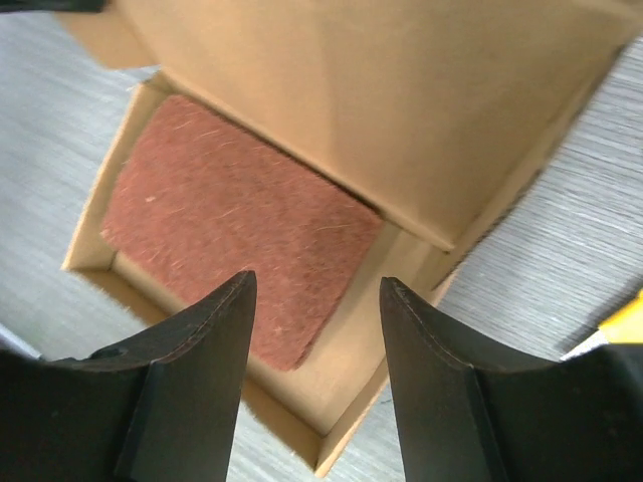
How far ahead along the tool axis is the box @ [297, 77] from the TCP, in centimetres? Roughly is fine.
Around 5 centimetres.

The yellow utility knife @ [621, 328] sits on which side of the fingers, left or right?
Right.

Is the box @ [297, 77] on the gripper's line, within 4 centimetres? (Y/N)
N.

